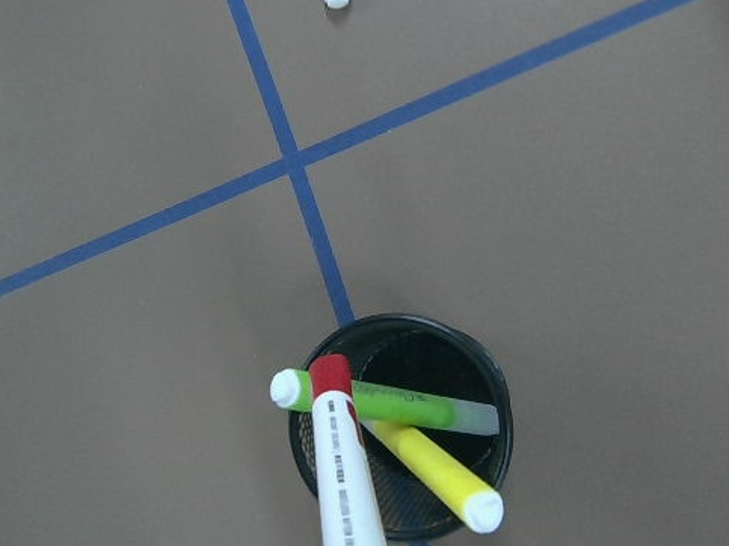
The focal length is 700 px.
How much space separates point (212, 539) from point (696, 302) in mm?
290

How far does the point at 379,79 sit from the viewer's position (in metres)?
0.399

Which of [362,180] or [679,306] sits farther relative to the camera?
[362,180]

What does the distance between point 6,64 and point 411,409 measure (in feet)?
1.203

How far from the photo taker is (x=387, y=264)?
0.391 meters

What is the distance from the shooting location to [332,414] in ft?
0.721

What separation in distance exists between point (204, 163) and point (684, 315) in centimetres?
27.6

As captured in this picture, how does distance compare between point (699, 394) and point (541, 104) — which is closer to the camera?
point (699, 394)

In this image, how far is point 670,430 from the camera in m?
0.353

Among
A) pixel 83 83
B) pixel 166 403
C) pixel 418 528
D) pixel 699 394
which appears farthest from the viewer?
pixel 83 83

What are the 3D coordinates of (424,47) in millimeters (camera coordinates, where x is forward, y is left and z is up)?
(394, -34, 127)

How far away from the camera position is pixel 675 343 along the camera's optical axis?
1.166 feet

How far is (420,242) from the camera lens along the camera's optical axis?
388 mm

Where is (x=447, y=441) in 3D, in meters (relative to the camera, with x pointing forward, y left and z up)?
(0.356, -0.041, -0.084)

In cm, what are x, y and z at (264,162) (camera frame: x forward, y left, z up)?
(41.2, 5.9, 6.6)

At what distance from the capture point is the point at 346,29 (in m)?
0.406

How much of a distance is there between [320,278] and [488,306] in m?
0.094

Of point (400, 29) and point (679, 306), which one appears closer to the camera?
point (679, 306)

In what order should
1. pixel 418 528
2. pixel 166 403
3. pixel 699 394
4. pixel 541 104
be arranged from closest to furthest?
pixel 418 528, pixel 699 394, pixel 541 104, pixel 166 403

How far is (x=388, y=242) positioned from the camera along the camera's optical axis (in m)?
0.391

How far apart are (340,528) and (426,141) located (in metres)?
0.260

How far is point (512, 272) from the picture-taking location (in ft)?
1.231

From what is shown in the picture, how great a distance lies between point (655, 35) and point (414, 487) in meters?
0.259
